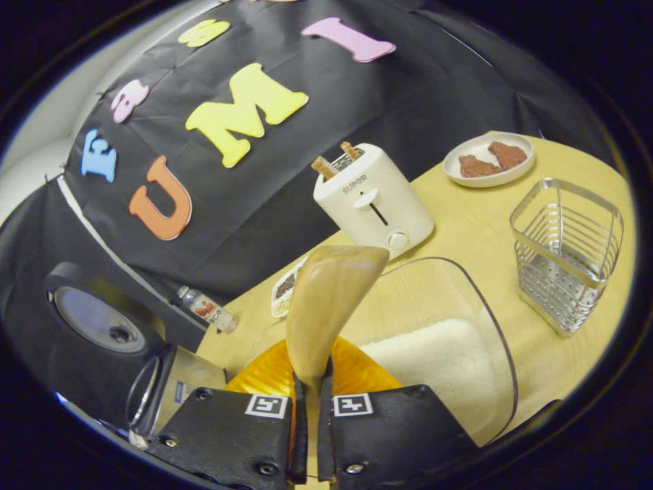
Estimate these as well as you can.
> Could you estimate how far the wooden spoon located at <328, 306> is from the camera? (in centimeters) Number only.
8.6
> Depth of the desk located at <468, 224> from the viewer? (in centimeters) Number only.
28.6
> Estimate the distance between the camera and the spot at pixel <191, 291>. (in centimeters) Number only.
49.5
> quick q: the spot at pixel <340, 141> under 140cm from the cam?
Yes
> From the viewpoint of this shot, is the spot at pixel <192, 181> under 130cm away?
Yes
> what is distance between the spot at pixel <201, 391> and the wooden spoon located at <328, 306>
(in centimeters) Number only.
6.9
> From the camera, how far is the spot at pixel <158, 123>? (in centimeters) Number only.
49.7
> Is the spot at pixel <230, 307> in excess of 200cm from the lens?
No
